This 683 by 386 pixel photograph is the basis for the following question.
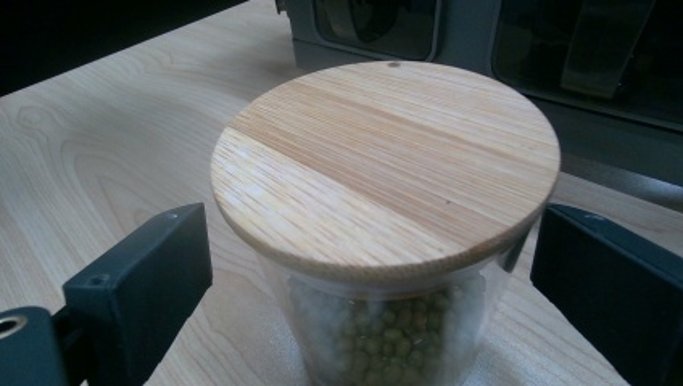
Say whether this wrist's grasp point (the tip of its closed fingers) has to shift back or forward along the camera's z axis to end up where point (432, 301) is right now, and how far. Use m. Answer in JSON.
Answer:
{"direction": "back", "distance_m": 0.025}

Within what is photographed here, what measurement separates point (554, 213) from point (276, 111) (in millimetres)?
94

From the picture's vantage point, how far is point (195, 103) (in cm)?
32.6

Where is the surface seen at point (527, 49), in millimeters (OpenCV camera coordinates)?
(105, -81, 196)

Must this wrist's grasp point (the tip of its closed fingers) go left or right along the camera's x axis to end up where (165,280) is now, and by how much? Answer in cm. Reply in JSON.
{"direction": "left", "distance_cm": 4.6}

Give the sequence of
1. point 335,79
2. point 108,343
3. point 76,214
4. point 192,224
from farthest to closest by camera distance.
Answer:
point 76,214, point 335,79, point 192,224, point 108,343

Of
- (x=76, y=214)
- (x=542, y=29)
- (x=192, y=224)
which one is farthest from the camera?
(x=76, y=214)

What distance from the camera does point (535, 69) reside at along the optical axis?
0.647ft

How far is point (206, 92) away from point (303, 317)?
297mm

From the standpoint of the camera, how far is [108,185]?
0.252 metres

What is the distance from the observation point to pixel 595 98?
178 mm

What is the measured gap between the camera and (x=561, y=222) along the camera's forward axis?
0.084 m

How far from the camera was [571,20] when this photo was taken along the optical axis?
16.8 cm

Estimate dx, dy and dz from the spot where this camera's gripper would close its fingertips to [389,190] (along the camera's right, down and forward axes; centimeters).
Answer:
(0.4, -0.7, -2.1)

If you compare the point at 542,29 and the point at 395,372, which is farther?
the point at 542,29

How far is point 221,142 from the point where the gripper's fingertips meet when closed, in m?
0.055

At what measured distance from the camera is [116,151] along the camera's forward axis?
0.918 ft

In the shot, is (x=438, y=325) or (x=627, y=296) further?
(x=438, y=325)

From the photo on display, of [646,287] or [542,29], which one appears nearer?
[646,287]

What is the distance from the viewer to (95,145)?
290mm

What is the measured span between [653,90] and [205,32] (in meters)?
0.477

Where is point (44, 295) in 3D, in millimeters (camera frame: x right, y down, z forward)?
(-164, 56, 192)

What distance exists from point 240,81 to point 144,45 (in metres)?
0.209

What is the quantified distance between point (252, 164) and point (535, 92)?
17.8 cm

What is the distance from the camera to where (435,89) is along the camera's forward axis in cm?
12.5

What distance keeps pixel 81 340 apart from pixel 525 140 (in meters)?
0.112

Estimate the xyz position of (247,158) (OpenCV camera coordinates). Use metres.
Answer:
(-0.029, -0.011, 0.110)
